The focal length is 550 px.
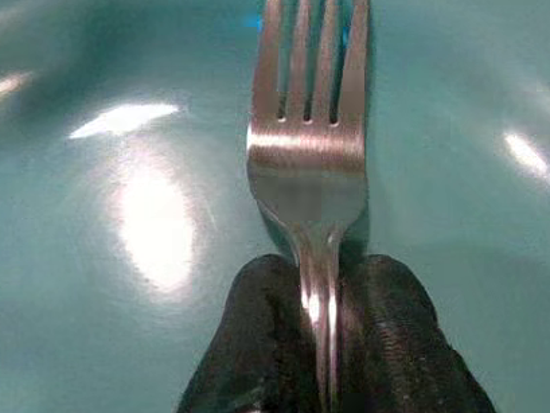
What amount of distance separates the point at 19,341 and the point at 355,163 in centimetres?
7.2

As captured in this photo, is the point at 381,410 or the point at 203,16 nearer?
the point at 381,410

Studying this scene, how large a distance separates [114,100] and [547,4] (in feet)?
0.317

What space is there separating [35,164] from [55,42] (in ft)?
0.086

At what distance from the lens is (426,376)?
0.210 feet

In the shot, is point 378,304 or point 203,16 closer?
point 378,304

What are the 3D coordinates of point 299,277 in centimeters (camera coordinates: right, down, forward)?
(0.4, 1.3, 9.5)

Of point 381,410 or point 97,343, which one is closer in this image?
point 381,410

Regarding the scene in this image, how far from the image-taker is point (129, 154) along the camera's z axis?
0.117 m

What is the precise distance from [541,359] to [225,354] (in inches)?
2.51

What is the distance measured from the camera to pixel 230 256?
0.106 metres

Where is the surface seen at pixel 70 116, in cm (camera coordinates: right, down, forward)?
(-4.4, -1.9, 12.0)

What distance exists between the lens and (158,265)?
0.104 metres

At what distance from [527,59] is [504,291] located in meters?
0.051

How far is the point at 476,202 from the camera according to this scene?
0.111 m

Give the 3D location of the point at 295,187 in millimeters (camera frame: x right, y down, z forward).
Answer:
(4, -4, 107)

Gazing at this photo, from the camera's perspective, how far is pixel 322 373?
0.263 ft

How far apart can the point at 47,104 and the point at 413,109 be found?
7.8 cm

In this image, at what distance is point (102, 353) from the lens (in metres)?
0.097

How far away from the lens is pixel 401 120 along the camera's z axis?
11.7cm

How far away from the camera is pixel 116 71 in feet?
0.397
